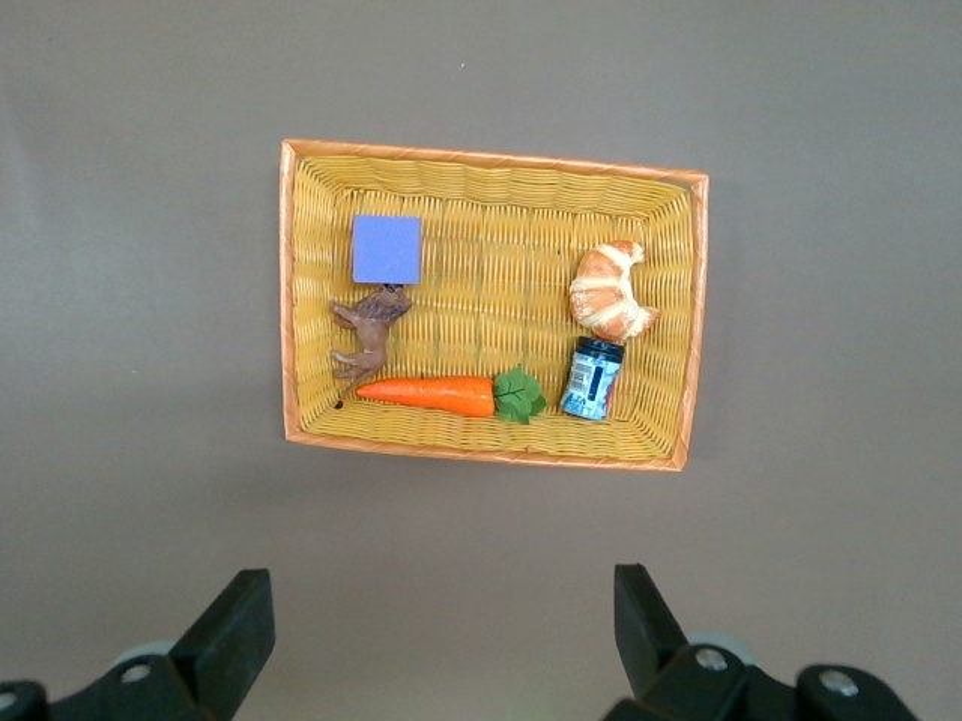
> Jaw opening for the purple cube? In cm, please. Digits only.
6.0
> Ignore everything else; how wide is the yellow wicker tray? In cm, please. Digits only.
39.0
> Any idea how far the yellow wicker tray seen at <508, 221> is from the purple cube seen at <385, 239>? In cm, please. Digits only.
13.1
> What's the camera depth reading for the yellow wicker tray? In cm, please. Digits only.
58.4
